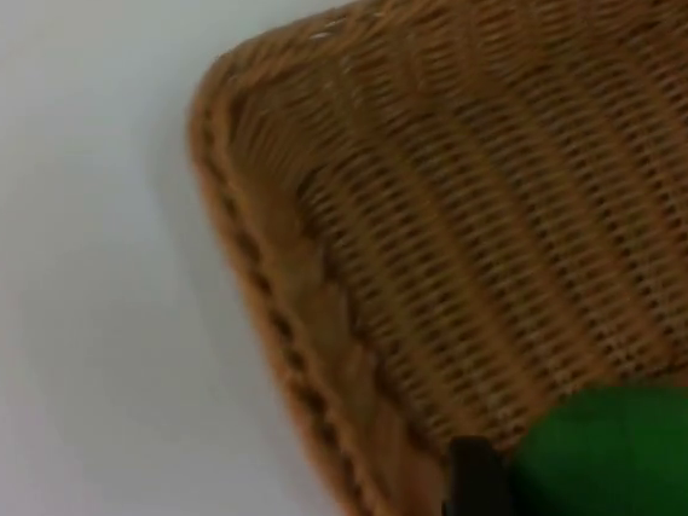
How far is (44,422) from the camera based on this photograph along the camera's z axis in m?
0.28

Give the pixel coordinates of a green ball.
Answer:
(625, 476)

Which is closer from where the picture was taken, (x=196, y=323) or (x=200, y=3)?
(x=196, y=323)

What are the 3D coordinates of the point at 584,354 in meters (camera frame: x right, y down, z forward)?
(0.089, 0.036, 0.276)

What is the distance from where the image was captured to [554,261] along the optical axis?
28.6 cm

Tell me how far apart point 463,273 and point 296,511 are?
109mm

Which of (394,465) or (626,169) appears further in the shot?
(626,169)

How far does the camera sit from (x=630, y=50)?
12.39 inches

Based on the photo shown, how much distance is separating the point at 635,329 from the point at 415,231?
0.09 meters

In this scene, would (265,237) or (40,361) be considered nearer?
(265,237)

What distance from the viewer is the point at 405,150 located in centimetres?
29.9

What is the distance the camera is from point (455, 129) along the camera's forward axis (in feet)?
0.99

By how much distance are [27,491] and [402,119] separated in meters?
0.20

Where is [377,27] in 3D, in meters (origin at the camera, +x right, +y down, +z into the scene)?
(0.012, -0.082, 0.268)

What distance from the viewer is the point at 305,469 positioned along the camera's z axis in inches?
10.80

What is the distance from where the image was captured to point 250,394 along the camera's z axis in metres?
0.28

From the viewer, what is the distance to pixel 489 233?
0.29 m

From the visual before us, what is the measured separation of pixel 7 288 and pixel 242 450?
113 mm
